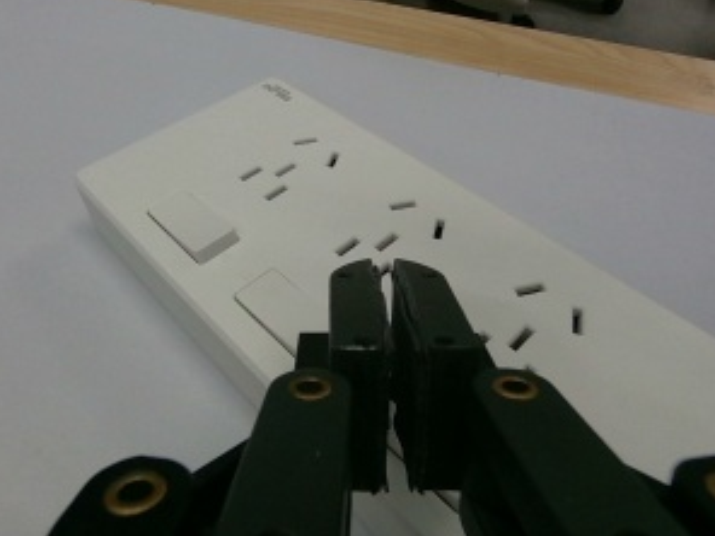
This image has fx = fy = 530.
- depth of pixel (x=141, y=416)
- roughly 0.137m
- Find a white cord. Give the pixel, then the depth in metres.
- not in the image
- Find a square switch and give the pixel.
- (x=192, y=225)
